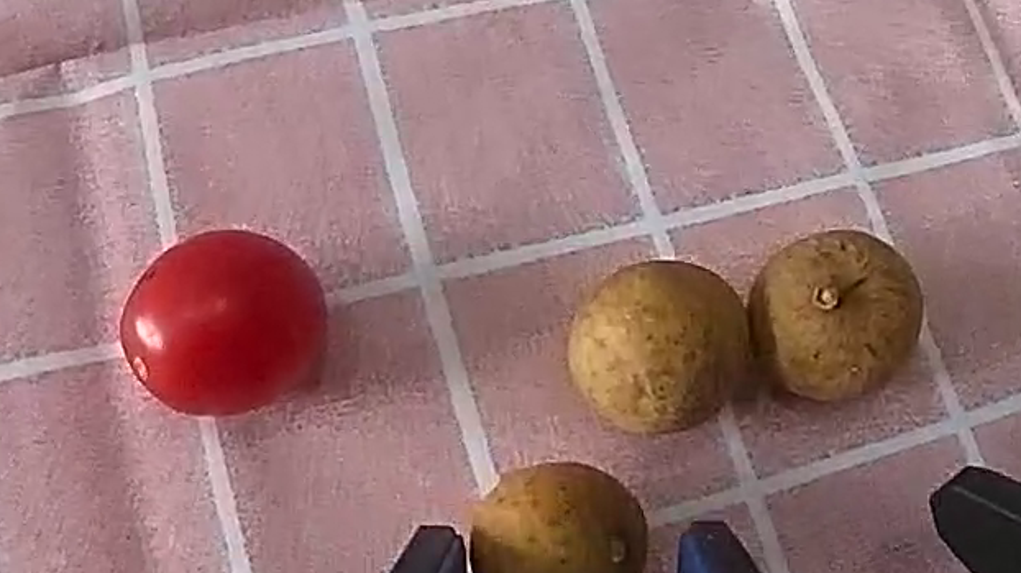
1. Scanning the photo from its left edge to its right, does the centre come before or after the cherry tomato at <224, 325>?
after
2. Hit the cherry tomato at <224, 325> from its right side, as seen in the image: would it move toward the picture's middle?
no
